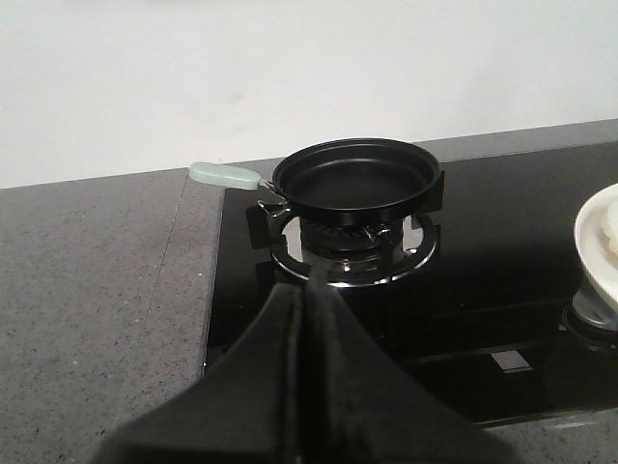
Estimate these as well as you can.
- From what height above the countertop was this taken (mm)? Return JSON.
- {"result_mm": 284}
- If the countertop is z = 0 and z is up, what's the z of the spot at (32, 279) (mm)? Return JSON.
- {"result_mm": 0}
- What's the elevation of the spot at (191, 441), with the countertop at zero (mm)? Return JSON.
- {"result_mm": 236}
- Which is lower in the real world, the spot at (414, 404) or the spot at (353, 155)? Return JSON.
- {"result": "spot at (353, 155)"}
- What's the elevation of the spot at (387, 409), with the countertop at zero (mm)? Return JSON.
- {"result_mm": 228}
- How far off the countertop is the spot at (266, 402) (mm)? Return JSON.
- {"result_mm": 229}
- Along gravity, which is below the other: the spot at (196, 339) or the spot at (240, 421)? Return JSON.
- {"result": "spot at (196, 339)"}
